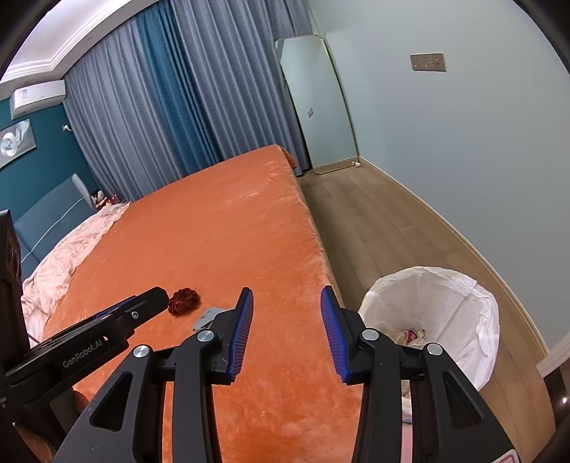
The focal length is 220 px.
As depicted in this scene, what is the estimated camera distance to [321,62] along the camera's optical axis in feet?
5.263

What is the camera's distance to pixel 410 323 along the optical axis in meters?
0.418

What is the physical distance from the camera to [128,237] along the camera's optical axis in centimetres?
100.8

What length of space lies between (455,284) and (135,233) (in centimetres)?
135.1

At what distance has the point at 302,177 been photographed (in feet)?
7.125

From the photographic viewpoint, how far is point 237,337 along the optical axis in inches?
3.23

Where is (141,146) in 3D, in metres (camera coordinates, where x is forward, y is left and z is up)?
(1.761, 1.486, 0.952)

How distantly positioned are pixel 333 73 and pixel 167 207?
1894 millimetres

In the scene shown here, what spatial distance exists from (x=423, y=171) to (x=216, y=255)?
48.36 inches

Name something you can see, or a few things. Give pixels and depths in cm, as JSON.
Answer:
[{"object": "wall", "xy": [462, 160], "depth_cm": 73.3}]

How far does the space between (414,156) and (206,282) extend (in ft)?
4.378

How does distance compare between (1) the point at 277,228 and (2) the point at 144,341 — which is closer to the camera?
(2) the point at 144,341

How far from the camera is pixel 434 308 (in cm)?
36.5

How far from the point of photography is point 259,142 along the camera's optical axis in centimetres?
195.7

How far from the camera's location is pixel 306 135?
196.2cm

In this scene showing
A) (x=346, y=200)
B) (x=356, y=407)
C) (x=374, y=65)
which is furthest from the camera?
(x=346, y=200)

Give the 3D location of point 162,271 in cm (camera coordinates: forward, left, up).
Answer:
(63.6, 40.3, -10.4)

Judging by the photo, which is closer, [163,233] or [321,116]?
[163,233]
